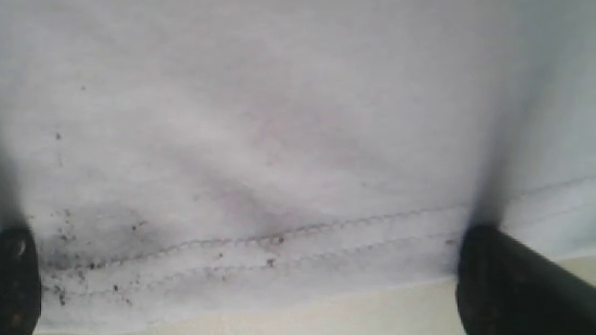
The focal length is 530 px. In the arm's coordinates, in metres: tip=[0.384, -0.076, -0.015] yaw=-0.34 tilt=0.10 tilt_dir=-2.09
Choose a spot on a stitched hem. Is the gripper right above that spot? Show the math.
Stitched hem: at (261, 254)
Going straight down, the gripper lands at: (255, 265)
Offset right in the image ≈ 0.002 m
Offset up in the image ≈ 0.002 m
Image right, in the arm's axes = (cos(yaw), sin(yaw)) = (cos(-0.34), sin(-0.34)) = (0.943, -0.333)
Image up, in the arm's axes = (-sin(yaw), cos(yaw)) = (0.333, 0.943)
Move = offset right * image right + offset up * image up = 0.002 * (0.943, -0.333) + 0.002 * (0.333, 0.943) = (0.003, 0.001) m
Target = tip + move = (0.384, -0.076) + (0.003, 0.001) = (0.387, -0.075) m
Length of the move = sqrt(0.003^2 + 0.001^2) = 0.003 m
Lined up (within 0.02 m)? 0.003 < 0.02, so yes
